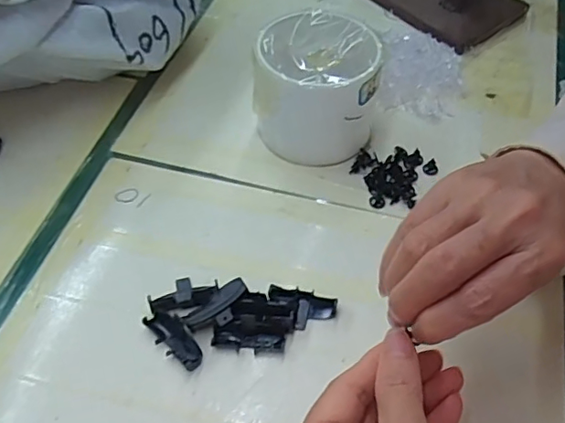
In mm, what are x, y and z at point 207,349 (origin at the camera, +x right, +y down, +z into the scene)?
(-43, 79, 310)

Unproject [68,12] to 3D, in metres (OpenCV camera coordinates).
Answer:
(-0.139, -0.129, 0.371)

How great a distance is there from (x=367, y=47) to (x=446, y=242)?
0.641ft

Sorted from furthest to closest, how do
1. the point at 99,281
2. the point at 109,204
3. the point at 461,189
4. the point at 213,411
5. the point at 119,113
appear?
the point at 119,113 → the point at 109,204 → the point at 99,281 → the point at 213,411 → the point at 461,189

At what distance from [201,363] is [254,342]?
32 millimetres

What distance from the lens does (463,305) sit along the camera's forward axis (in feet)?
0.730

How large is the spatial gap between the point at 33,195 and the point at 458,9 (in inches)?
15.80

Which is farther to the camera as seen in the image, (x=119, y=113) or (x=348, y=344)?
(x=119, y=113)

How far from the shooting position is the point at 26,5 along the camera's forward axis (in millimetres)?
347

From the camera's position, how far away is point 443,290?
22.6 cm

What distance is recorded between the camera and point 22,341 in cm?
31.5

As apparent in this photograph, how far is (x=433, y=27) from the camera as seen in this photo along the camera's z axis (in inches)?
20.02

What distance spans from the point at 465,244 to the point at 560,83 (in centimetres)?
31.7

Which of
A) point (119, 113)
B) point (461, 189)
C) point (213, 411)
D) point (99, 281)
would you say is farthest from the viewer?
point (119, 113)

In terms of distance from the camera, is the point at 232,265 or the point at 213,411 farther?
the point at 232,265

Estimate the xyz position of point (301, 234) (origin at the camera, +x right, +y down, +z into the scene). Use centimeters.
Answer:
(1.3, 1.6, 36.7)

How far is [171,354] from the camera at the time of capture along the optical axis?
0.309 m

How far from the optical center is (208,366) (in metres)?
0.306

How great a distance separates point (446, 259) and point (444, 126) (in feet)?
0.764

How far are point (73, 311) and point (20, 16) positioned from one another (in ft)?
0.598

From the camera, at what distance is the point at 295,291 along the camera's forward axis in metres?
0.325

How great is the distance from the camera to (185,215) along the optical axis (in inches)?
14.79
